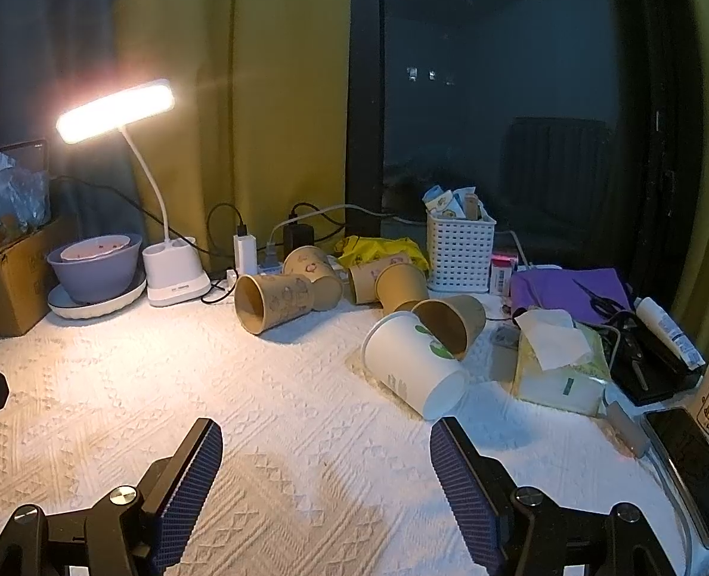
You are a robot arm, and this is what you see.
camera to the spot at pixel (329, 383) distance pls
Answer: 35.3 centimetres
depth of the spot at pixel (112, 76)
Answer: 40.8 centimetres
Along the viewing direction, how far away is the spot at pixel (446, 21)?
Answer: 56.5 centimetres
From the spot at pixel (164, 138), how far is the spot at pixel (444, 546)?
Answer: 59.4 centimetres
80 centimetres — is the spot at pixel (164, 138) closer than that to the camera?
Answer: yes
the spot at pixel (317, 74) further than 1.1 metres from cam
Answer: no
